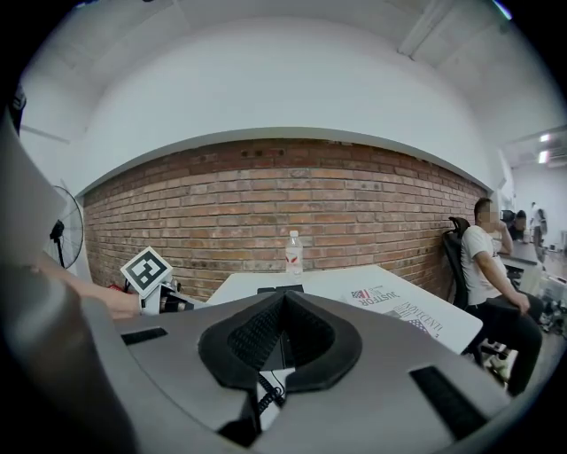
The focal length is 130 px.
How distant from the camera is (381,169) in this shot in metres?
0.664

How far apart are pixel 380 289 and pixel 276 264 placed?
0.474m

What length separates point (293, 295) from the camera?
0.322ft

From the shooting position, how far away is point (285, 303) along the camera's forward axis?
0.327 feet

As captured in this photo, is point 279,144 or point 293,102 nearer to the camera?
point 293,102

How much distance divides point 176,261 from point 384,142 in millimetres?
1362

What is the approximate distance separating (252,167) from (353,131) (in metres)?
0.531

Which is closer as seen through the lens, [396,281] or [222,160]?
[396,281]

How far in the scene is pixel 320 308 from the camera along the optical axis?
77mm

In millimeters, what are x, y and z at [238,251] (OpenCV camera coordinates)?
(-239, 134, 669)

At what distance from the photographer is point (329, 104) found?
505mm

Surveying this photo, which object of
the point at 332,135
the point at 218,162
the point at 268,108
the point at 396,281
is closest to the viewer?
the point at 396,281

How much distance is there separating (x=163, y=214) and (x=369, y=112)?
131.0cm

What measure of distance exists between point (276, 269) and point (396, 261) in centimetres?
74.9

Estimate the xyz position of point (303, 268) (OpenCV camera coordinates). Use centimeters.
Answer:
(9.7, 22.3, 68.0)

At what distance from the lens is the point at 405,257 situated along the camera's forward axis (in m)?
0.693

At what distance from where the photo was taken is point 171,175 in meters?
0.644

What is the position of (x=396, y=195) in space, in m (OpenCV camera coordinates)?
(0.685, -0.185, 0.674)

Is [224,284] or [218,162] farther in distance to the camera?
[218,162]

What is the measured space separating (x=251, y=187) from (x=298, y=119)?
0.394 metres

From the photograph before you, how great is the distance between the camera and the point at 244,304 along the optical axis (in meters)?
0.083

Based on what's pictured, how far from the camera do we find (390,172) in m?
0.665

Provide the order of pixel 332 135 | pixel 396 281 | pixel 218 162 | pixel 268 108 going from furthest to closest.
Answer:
pixel 218 162 → pixel 332 135 → pixel 268 108 → pixel 396 281
